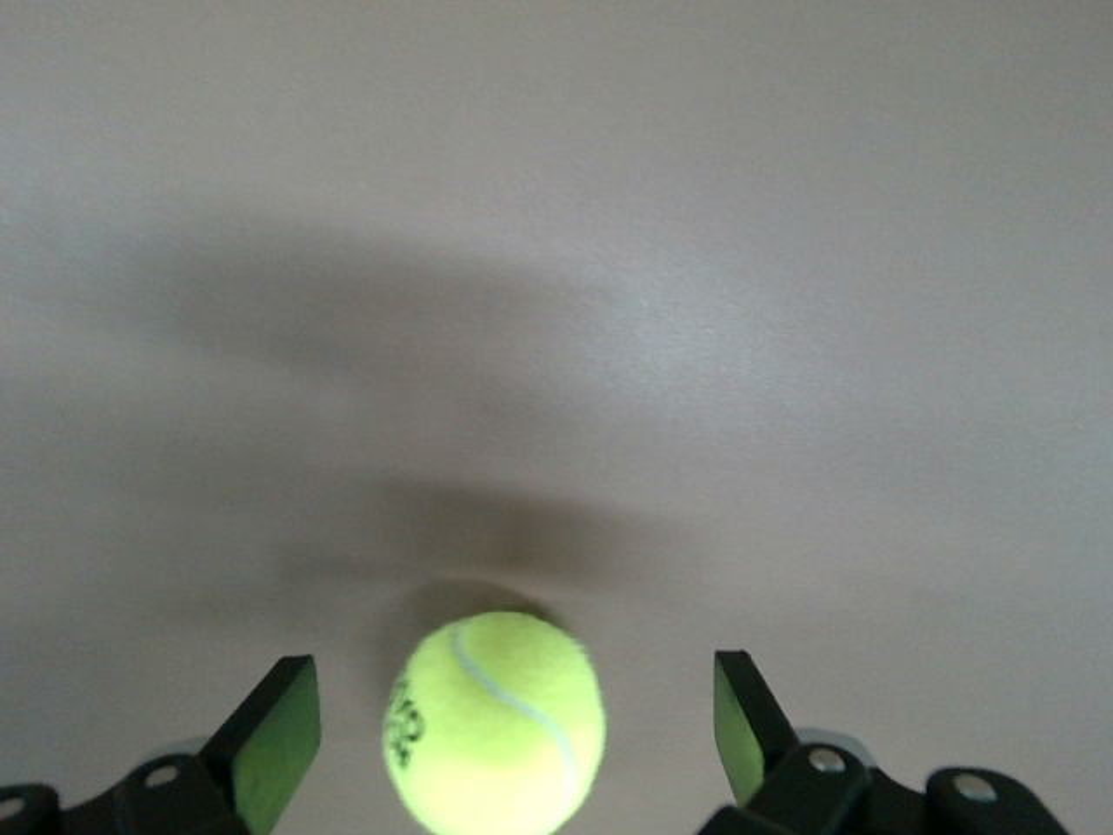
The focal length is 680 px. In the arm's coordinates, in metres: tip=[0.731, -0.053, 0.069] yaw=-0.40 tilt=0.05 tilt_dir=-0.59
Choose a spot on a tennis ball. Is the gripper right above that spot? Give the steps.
Tennis ball: pixel (496, 721)
Going straight down, the gripper lands at: (517, 564)
Error right in the picture ≈ -0.006 m
Error up in the picture ≈ -0.029 m
Picture right, in the arm's axes = (cos(yaw), sin(yaw)) = (cos(-0.40), sin(-0.40)) = (0.921, -0.389)
Picture up, in the arm's axes = (-sin(yaw), cos(yaw)) = (0.389, 0.921)
Move = error right × picture right + error up × picture up = -0.006 × (0.921, -0.389) + (-0.029) × (0.389, 0.921) = (-0.017, -0.024) m
Target = tip + move = (0.731, -0.053) + (-0.017, -0.024) = (0.714, -0.077) m
Distance to move = √((-0.017)² + (-0.024)²) = 0.029 m
Lined up (within 0.02 m)? 0.029 ≥ 0.02, so no
